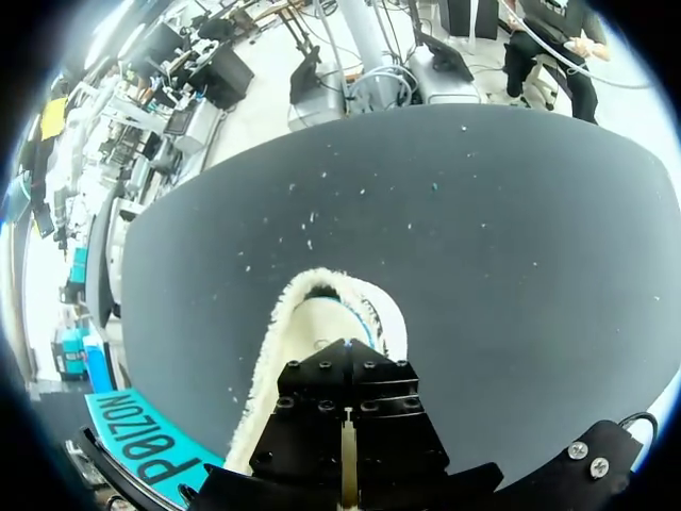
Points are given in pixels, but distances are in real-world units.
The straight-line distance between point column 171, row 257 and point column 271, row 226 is 0.183 meters.
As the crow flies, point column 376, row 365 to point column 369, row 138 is 0.169 meters.
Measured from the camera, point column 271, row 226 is 0.185 meters away.
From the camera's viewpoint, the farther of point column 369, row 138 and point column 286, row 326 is point column 369, row 138.
